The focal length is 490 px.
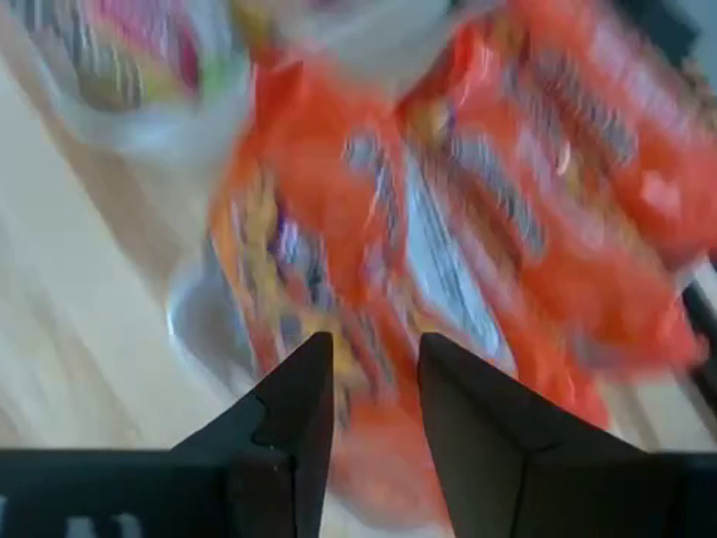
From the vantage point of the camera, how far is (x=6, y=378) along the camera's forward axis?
0.248 m

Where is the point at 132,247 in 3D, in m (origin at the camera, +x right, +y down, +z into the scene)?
(-0.126, -0.012, 0.259)

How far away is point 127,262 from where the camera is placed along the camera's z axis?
0.848ft

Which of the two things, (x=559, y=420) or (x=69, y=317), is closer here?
(x=559, y=420)

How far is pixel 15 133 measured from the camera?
255 millimetres

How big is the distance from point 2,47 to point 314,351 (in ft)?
0.946

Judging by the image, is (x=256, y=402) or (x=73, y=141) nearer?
(x=256, y=402)

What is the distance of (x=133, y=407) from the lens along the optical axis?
0.835 feet

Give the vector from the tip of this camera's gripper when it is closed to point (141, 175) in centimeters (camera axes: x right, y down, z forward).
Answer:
(-12.6, -7.2, 15.2)

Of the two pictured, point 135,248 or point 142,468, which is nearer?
point 142,468

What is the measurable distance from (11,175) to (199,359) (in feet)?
0.478

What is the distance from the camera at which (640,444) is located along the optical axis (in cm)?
28.7

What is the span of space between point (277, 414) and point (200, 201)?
22.1cm

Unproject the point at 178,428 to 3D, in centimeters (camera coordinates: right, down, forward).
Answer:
(-9.9, 8.7, 25.7)

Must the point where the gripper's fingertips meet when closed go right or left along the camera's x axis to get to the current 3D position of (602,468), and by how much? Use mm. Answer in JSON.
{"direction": "right", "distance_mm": 18}

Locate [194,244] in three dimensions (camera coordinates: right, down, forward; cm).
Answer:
(-9.1, -1.4, 26.3)

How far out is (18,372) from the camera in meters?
0.248

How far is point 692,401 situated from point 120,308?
33.7cm

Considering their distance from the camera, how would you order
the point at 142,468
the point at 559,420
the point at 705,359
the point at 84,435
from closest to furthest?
the point at 142,468, the point at 559,420, the point at 84,435, the point at 705,359

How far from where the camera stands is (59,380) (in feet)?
0.822

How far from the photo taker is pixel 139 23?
0.528ft

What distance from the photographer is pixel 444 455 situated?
0.286ft

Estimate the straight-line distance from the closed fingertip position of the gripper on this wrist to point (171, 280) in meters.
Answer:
0.187

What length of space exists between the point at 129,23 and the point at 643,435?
0.330 metres

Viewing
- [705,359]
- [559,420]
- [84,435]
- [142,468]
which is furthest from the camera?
[705,359]

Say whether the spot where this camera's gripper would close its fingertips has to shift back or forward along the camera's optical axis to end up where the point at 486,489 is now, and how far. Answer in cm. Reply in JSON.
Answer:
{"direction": "back", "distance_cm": 4.0}

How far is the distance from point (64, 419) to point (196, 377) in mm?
74
